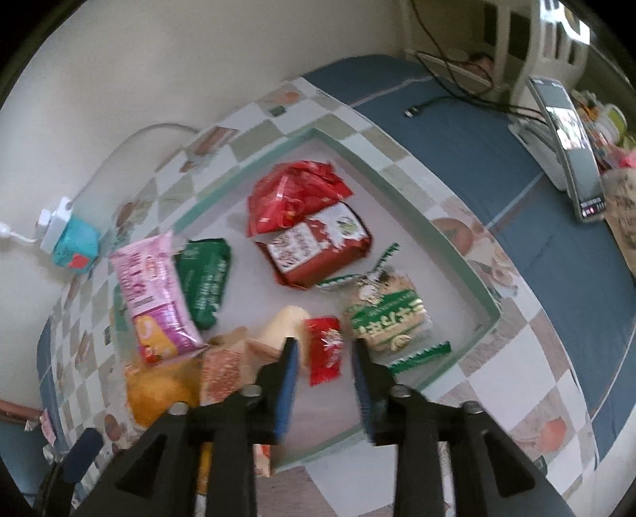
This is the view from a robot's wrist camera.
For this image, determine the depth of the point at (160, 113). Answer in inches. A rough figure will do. 10 in.
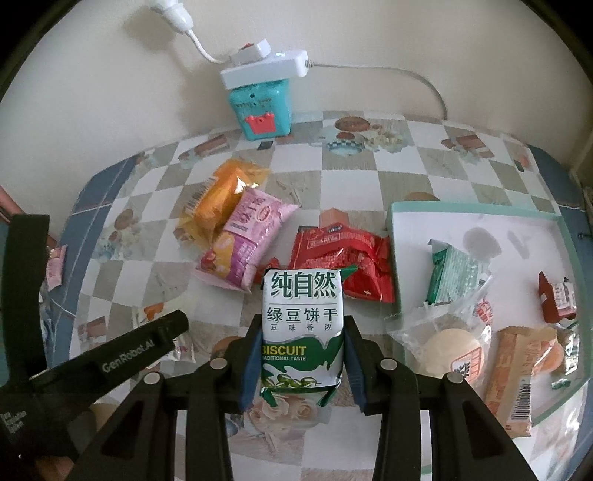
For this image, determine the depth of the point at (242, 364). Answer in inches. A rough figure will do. 3 in.
